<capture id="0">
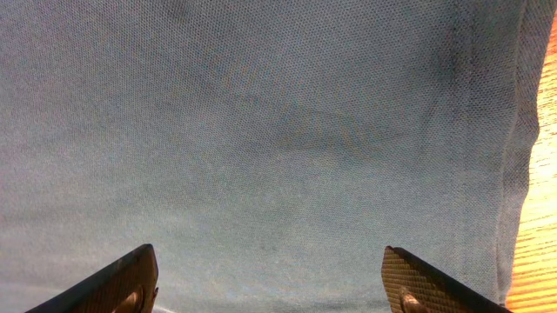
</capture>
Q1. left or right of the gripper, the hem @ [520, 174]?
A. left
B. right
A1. B.

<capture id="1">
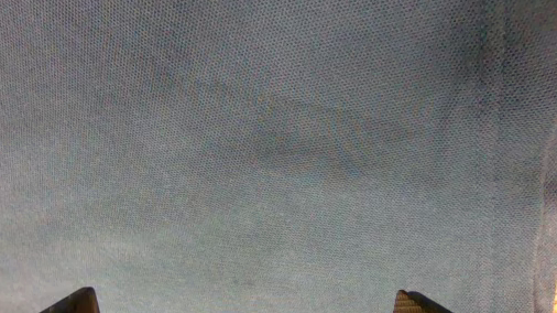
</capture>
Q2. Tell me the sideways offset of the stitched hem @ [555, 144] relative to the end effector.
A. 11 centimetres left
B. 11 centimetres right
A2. B.

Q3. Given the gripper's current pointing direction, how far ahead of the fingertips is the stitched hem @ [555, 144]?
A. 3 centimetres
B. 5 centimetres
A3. B.

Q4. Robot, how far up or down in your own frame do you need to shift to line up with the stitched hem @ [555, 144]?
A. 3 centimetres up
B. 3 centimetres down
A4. A.

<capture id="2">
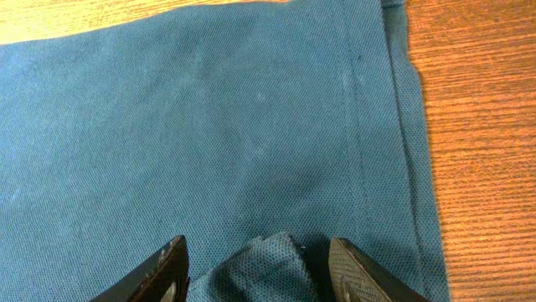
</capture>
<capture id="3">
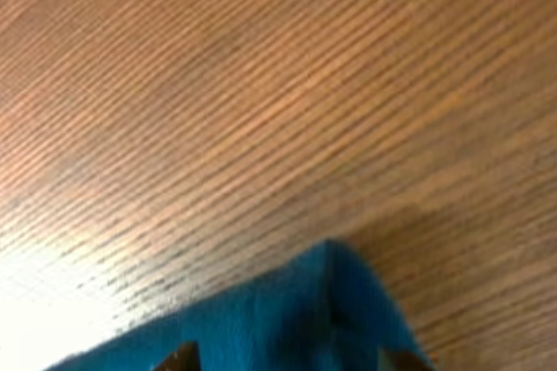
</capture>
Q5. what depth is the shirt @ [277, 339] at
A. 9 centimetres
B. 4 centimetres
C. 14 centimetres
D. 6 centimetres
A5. C.

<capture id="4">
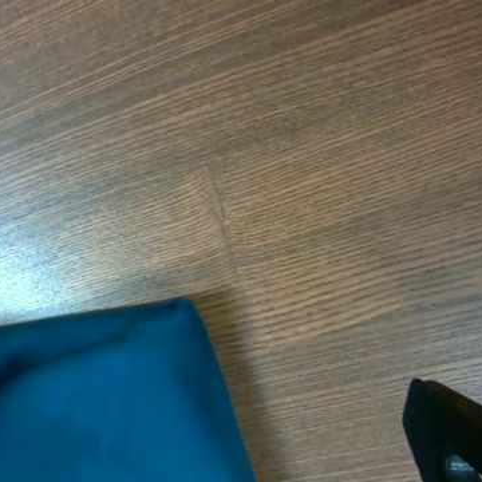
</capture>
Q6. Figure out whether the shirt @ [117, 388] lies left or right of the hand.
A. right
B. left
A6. B.

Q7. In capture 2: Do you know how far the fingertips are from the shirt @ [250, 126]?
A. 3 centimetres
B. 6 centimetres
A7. B.

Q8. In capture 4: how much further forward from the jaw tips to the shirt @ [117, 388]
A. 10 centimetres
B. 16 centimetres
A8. A.

